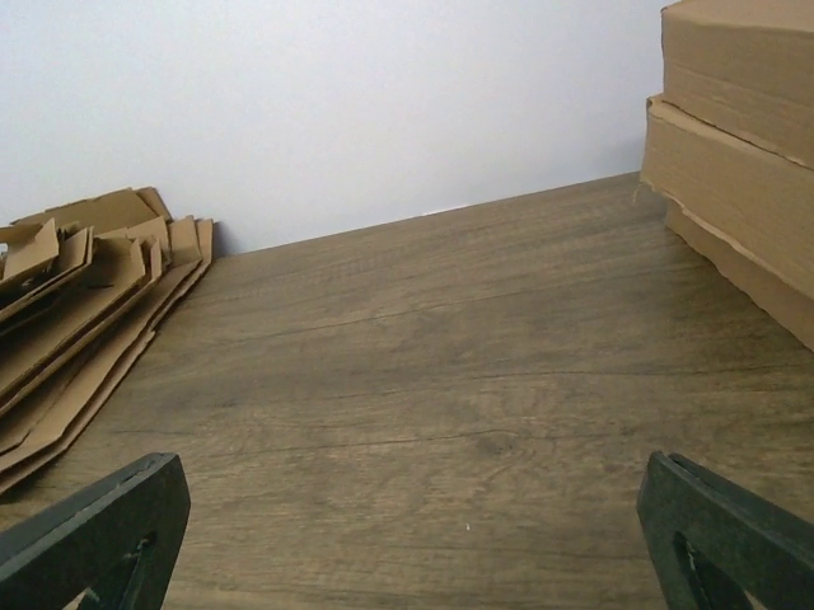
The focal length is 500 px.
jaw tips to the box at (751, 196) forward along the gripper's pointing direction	174 mm
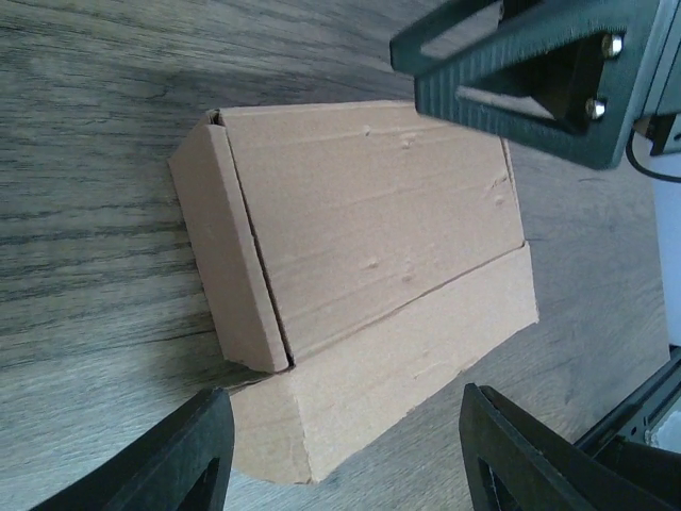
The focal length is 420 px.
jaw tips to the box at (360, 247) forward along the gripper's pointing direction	88 mm
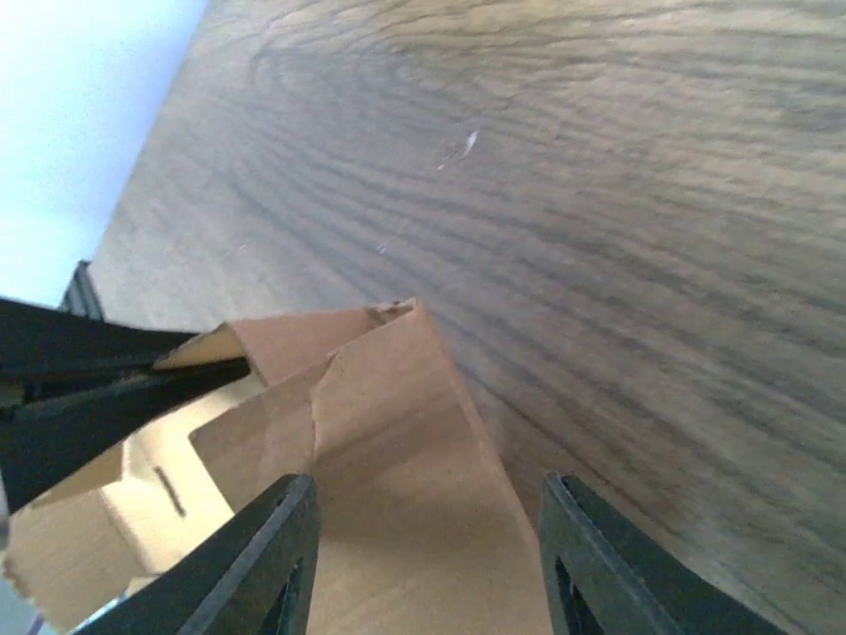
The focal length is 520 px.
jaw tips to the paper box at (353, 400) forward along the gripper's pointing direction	25 mm
